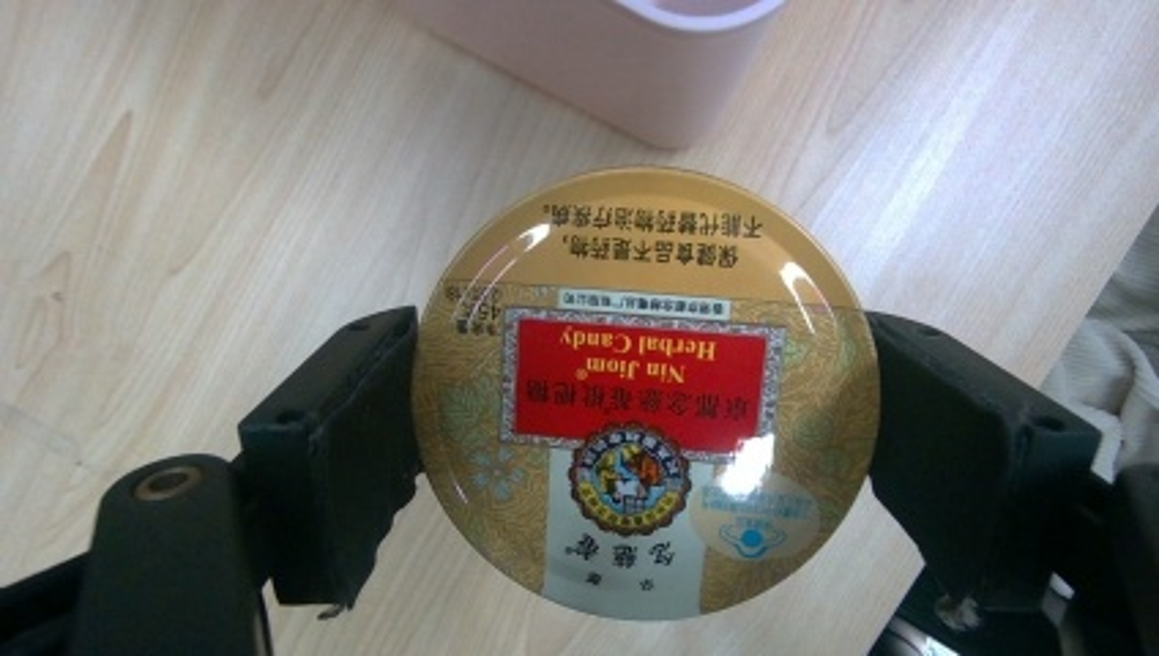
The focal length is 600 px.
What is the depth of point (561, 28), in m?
0.174
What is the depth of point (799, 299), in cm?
8.3
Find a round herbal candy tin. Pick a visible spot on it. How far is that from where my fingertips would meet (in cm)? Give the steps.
Where the fingertips would meet: at (630, 367), depth ≈ 11.4 cm
Round herbal candy tin: at (646, 364), depth ≈ 8.5 cm
Forward = object depth - fingertip depth = 8.5 - 11.4 = -2.9 cm
Right of the fingertips ≈ 0.0 cm
Down from the fingertips ≈ -0.2 cm
Straight-line distance = √(forward² + right² + down²) = √((-2.9)² + 0.0² + (-0.2)²) = 2.9 cm
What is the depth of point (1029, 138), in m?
0.236
